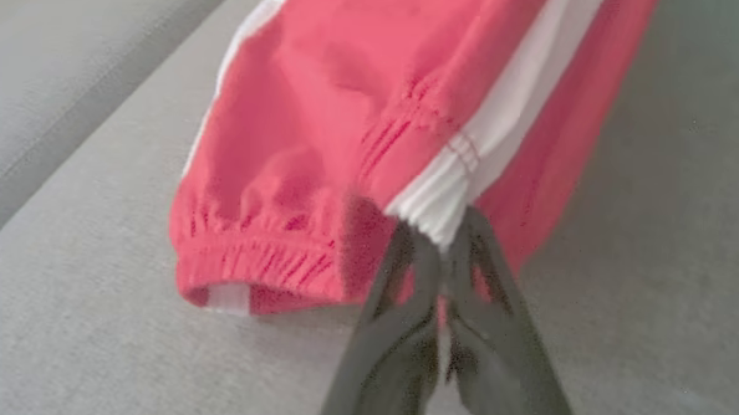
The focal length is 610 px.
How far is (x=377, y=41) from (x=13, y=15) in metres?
0.696

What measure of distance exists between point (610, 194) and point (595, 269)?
3.3 cm

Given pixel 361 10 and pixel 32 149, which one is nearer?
pixel 361 10

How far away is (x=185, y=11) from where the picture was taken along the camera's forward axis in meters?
0.684

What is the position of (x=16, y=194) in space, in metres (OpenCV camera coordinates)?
(-0.316, -0.013, 0.585)

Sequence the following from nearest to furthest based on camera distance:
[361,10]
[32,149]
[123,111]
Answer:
[361,10], [123,111], [32,149]

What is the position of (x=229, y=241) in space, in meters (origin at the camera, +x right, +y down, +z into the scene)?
(-0.047, 0.011, 0.218)

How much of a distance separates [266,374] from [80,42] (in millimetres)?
559

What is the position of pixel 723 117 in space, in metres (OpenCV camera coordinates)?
(0.148, -0.037, 0.238)

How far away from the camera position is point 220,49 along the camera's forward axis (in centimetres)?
43.6

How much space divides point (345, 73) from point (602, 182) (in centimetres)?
13.2

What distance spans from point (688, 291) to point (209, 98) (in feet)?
0.978

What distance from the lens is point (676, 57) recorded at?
26.1cm

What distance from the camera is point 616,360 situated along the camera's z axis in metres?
0.201

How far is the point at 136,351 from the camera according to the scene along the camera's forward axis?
28.2 cm

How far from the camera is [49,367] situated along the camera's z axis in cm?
30.3

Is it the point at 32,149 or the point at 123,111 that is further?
the point at 32,149

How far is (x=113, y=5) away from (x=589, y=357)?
68.1 cm

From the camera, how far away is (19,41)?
718 mm

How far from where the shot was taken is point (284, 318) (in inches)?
10.12

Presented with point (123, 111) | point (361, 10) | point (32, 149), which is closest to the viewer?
point (361, 10)

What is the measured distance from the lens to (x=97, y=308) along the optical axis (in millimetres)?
312
